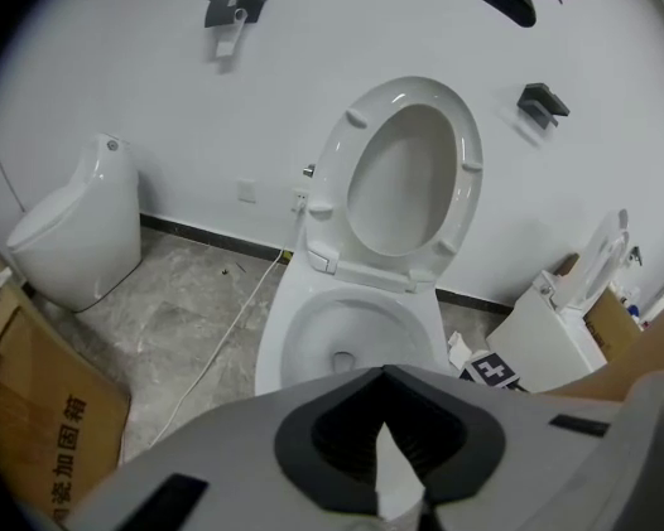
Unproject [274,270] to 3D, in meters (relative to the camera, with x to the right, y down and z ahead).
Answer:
(-0.282, 0.023, 0.938)

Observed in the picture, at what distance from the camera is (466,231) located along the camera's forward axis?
35.3 centimetres

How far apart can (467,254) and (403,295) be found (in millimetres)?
592

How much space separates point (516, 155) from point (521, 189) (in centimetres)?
15.4

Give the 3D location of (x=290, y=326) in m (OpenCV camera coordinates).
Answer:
(-0.075, 0.106, 0.330)

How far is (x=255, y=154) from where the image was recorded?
2.194ft

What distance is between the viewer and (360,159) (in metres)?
0.328

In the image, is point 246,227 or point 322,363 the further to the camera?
point 246,227

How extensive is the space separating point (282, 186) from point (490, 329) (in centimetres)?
133.4

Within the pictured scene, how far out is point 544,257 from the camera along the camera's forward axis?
647 millimetres

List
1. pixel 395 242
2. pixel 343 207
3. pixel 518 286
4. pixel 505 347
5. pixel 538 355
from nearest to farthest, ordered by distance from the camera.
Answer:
pixel 343 207, pixel 395 242, pixel 538 355, pixel 505 347, pixel 518 286

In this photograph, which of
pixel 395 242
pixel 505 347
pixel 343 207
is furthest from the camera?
pixel 505 347

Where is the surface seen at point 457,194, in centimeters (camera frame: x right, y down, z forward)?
(24.9, -15.0, 32.2)

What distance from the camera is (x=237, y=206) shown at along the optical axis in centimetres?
82.2

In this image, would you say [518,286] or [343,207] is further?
[518,286]

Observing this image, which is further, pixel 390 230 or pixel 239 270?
pixel 239 270

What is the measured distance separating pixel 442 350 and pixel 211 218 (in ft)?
3.519

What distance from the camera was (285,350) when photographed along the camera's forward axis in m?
0.299

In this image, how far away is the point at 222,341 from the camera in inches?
24.97

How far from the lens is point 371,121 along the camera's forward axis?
11.66 inches

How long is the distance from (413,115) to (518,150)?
0.569 m

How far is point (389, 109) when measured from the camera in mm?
281

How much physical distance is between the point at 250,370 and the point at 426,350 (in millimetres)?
556
